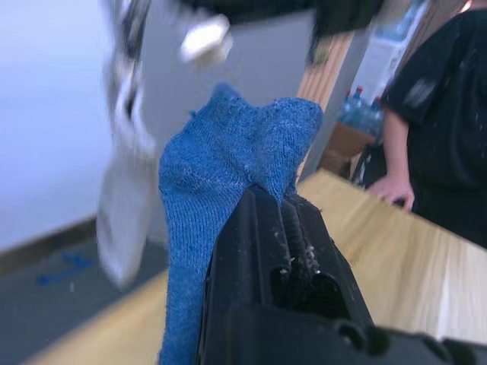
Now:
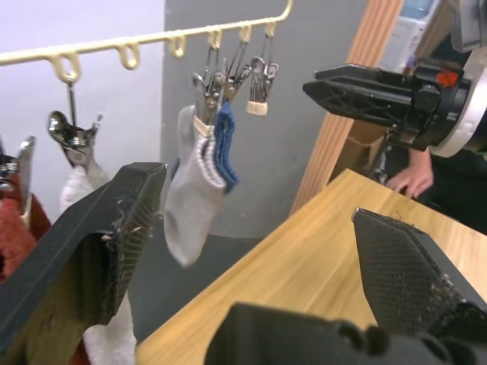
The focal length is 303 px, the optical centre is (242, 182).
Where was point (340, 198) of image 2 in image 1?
hidden
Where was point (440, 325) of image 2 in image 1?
on the gripper
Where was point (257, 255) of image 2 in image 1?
hidden
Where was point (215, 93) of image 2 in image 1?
moved
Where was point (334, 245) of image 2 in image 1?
hidden
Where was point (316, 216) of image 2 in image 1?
hidden
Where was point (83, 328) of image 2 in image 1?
on the gripper
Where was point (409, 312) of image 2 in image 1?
on the gripper
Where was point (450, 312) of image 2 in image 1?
on the gripper
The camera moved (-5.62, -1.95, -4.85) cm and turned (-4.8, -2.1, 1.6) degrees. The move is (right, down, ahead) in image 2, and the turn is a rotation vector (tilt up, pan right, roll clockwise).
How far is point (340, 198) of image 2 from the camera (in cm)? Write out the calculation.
Same point in image 1: hidden, so can't triangulate
Estimated depth ≈ 51.5 cm
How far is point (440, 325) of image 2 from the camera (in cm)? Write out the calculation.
Same point in image 1: it moves with the camera, so can't triangulate
Estimated depth ≈ 6.4 cm
